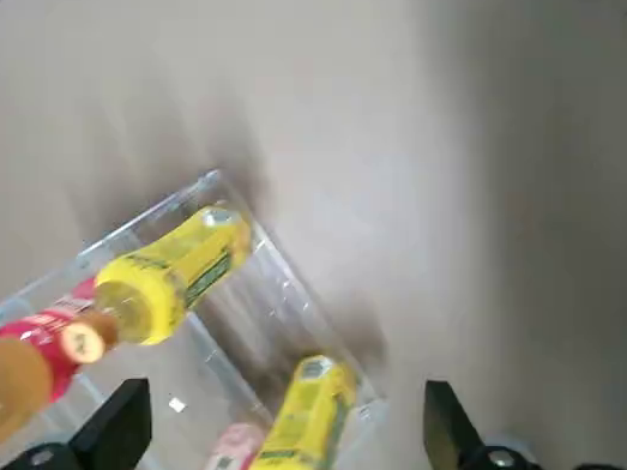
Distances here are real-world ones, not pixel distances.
Pixel (383, 275) lies at a distance from pixel (218, 363) of about 0.23 metres.
The distance from the camera to pixel (559, 290) comes out to 0.42 metres.
The depth of pixel (486, 296) is 0.44 metres.
Comparing how far pixel (389, 148) and pixel (218, 363) are from the camera, the farther is pixel (218, 363).
The image puts pixel (335, 314) at a depth of 0.49 metres.
Going straight from pixel (559, 290) to pixel (335, 314) covers 0.22 metres.
